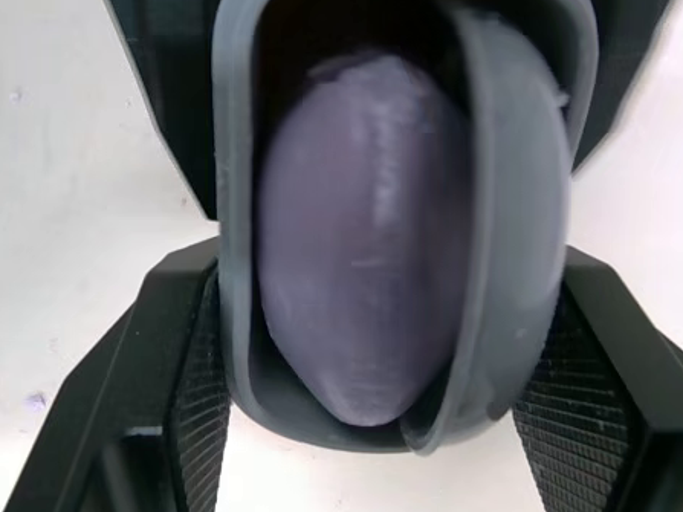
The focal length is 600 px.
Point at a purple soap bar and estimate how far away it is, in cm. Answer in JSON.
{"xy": [361, 220], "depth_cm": 5.8}
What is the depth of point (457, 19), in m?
0.061
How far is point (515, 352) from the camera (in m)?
0.065
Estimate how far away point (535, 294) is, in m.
0.062
